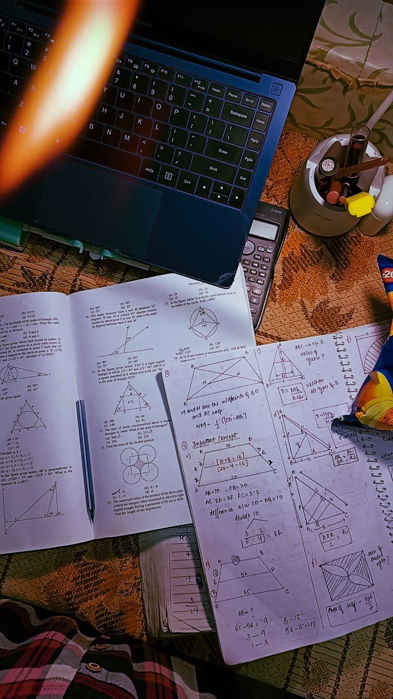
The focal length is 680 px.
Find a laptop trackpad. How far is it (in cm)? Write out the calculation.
Pixel: (98, 208)
Edge pixels: (43, 189), (152, 225)
Span in the image = √((152 - 43)² + (225 - 189)²) = 115 px
True span ≈ 10.1 cm
Depth = focal length × true span / span in the image = 680 × 10.1 / 115 = 59.7 cm
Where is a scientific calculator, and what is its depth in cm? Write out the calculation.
Pixel: (262, 254)
Edge pixels: (254, 329), (272, 204)
Span in the image = √((272 - 254)² + (329 - 204)²) = 126 px
True span ≈ 11.5 cm
Depth = focal length × true span / span in the image = 680 × 11.5 / 126 = 62.1 cm
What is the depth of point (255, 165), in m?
0.584
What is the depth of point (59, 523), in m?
0.595
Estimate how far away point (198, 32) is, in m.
0.562
